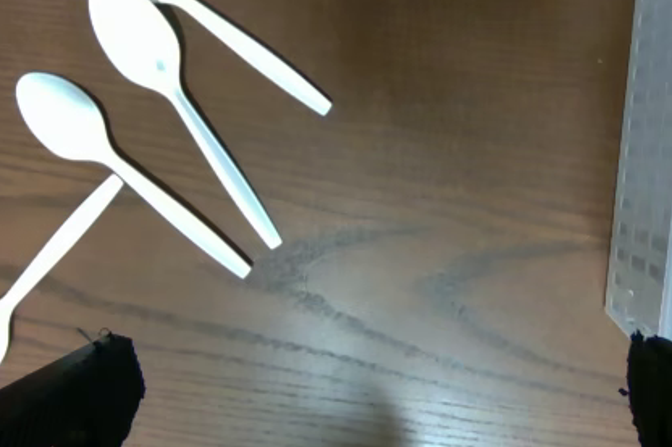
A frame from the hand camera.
Q: lateral offset of the white handle near [167, 205] from the end effector's fingertips.
4.6 inches left

The white handle near [167, 205] — how far ahead of the fingertips along the approach axis?
around 7.3 inches

Camera-to-white spoon near [138, 39] range?
around 11.1 inches

To get the tool pointing straight at the white spoon near [138, 39], which way do I go and by how much?
5.1 inches left; 0.6 inches up

